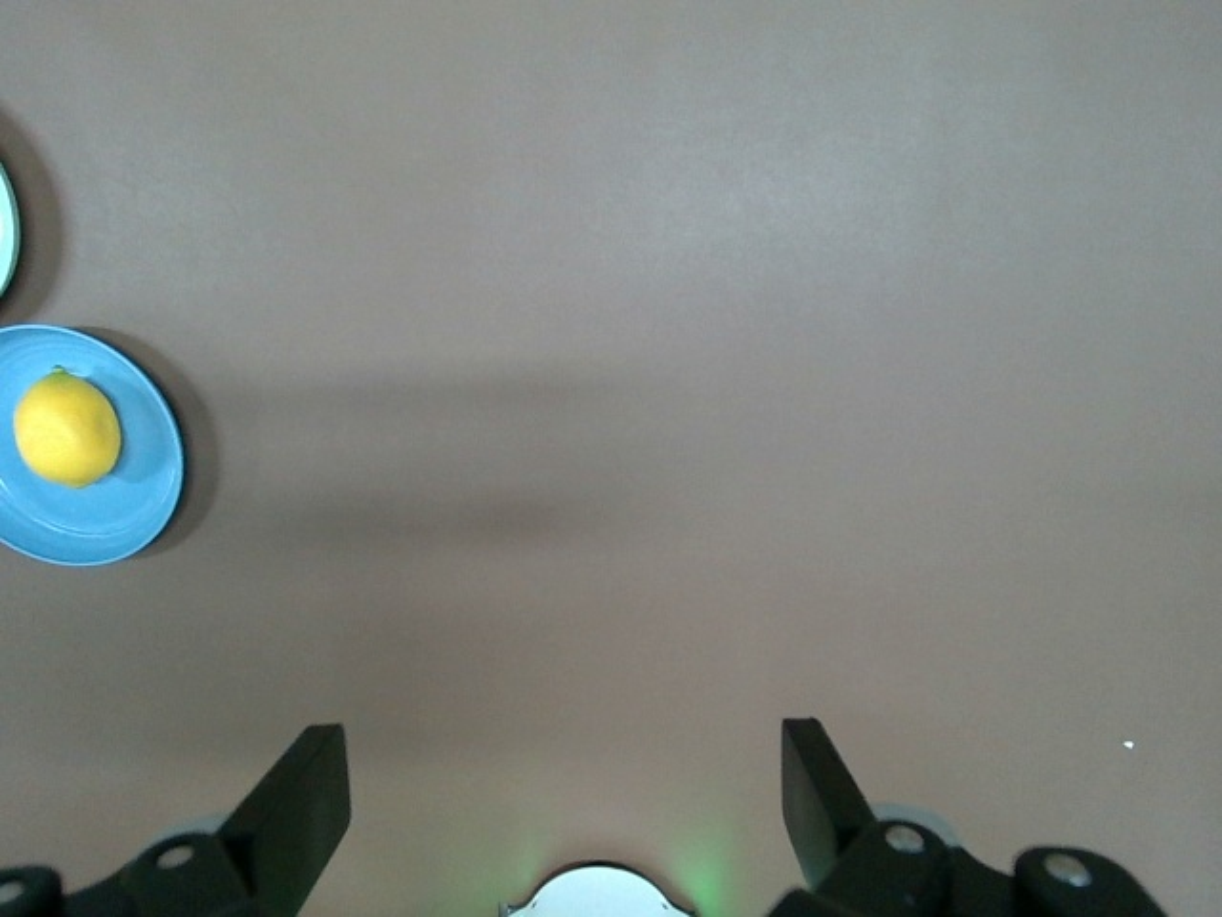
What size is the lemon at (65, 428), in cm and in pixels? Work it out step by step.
Real span ≈ 8.3 cm
Opposite edges: (36, 382), (97, 479)
Span in the image = √((97 - 36)² + (479 - 382)²) = 115 px
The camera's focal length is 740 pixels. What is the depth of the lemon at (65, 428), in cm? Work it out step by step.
Distance = focal length × real span / span in the image = 740 × 8.3 / 115 = 53.4 cm
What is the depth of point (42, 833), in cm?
70.8
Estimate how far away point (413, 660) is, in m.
0.650
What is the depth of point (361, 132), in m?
0.545
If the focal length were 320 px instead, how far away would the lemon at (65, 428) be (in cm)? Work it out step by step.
Distance = focal length × real span / span in the image = 320 × 8.3 / 115 = 23.1 cm
